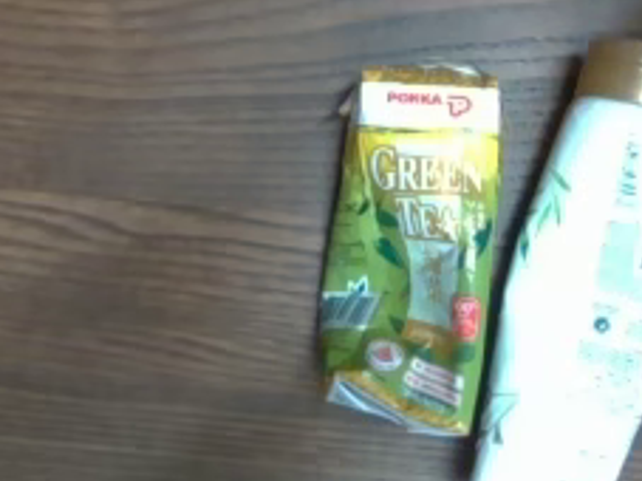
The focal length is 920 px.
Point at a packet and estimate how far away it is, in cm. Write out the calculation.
Pixel: (411, 250)
Opposite edges: (392, 421), (431, 69)
Size in the image = sqrt((431 - 392)**2 + (421 - 69)**2) = 354 px
Real size ~ 13.0 cm
Depth = focal length * real size / size in the image = 920 * 13.0 / 354 = 33.8 cm
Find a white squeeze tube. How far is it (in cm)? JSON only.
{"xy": [592, 267], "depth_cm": 35.1}
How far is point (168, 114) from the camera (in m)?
0.378
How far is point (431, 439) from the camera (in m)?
0.377
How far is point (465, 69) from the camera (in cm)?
38.8
